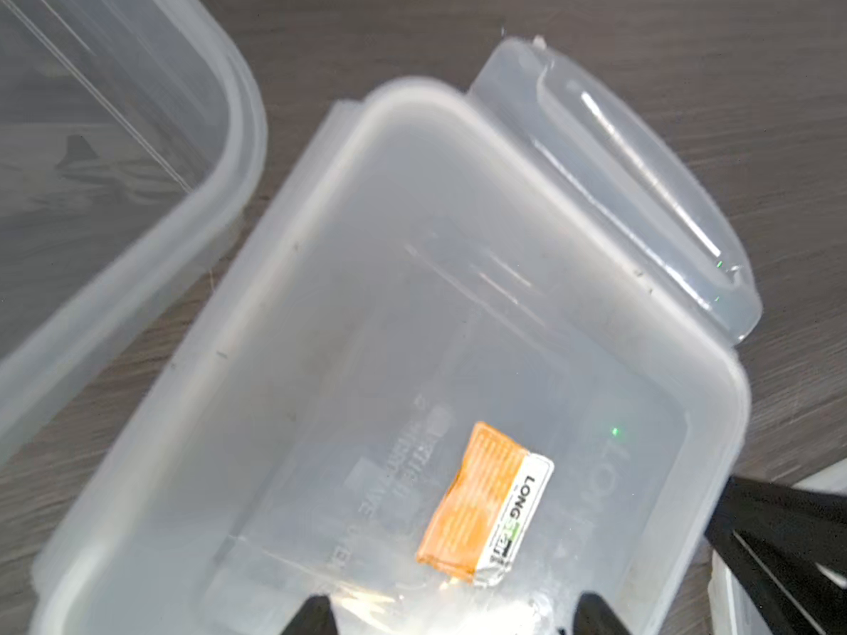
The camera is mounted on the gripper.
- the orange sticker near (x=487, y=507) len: 4.4 centimetres
